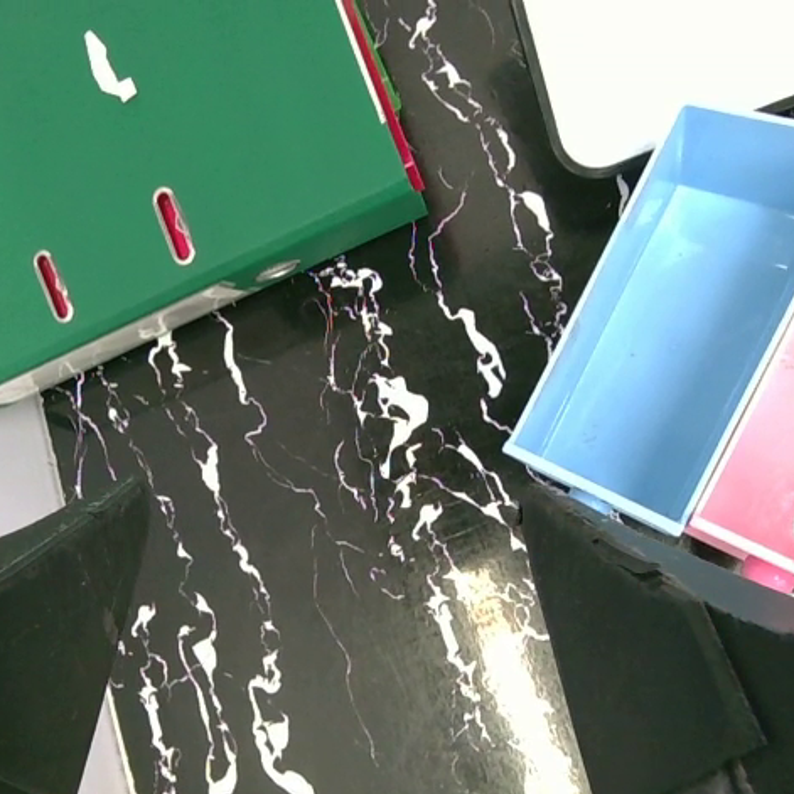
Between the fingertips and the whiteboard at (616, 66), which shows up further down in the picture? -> The fingertips are further down in the picture.
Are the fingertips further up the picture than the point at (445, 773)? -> Yes.
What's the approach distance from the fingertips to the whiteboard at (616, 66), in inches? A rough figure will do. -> 10in in the pointing direction.
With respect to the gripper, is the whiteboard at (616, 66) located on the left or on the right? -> Going by the photo, right.
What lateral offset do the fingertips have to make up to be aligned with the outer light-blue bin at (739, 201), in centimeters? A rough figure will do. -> Maybe 20cm to the right.
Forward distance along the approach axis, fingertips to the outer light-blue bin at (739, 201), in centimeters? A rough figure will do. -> Looks like 21cm.
